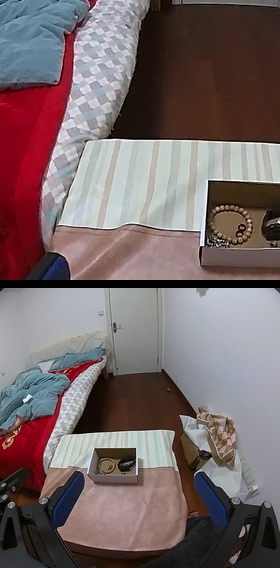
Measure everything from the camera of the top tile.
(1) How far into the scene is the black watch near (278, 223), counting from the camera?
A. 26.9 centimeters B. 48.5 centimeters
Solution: B
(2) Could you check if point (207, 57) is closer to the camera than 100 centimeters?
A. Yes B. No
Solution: B
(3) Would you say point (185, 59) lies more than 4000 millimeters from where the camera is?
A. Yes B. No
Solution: B
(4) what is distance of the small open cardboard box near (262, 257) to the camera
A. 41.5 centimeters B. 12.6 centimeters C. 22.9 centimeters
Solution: A
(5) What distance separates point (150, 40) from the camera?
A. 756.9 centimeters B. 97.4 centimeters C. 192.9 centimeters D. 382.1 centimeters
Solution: C
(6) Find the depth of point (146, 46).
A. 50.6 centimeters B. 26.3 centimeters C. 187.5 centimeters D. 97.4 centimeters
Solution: C
